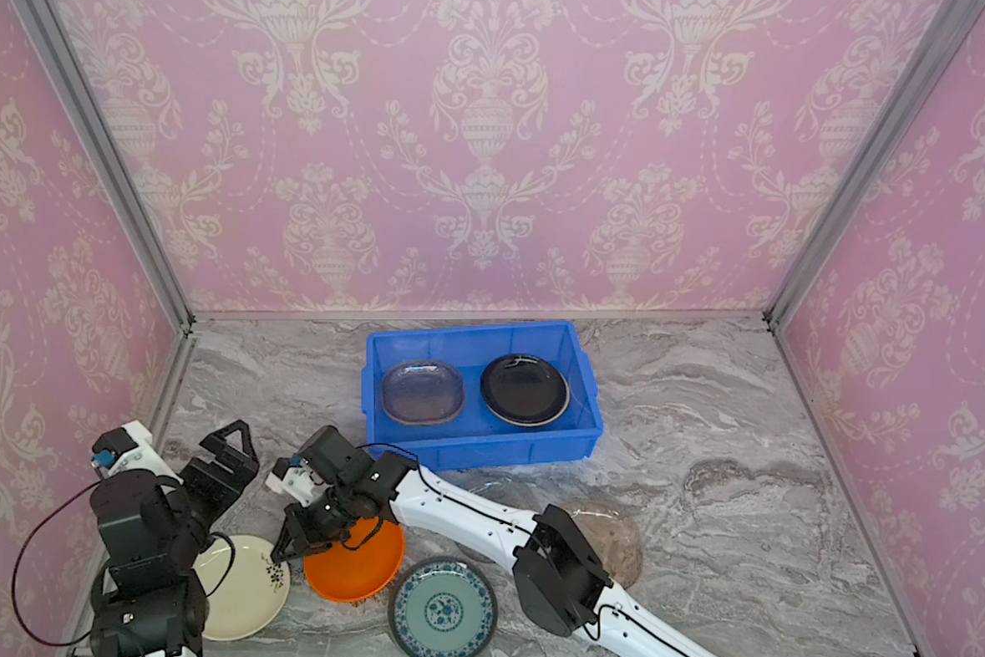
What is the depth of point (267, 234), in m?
1.127
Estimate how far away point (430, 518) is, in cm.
74.3
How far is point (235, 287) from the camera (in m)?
1.229
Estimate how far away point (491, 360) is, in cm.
111.9
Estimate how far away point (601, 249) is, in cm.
114.7
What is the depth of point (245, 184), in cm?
104.5
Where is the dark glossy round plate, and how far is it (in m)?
(523, 391), 1.081 m
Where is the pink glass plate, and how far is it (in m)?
(425, 392), 1.092 m
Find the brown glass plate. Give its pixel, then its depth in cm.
(616, 542), 93.5 cm
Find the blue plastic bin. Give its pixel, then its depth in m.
(461, 399), 1.069 m
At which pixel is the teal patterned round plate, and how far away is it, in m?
(443, 612), 0.867 m
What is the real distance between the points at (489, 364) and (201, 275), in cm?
58.6
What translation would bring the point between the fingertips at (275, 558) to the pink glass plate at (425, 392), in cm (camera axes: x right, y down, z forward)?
21.5, -24.0, 17.9
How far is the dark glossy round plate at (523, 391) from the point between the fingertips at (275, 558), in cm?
48.5
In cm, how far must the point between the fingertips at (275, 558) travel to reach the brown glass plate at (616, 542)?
50.9
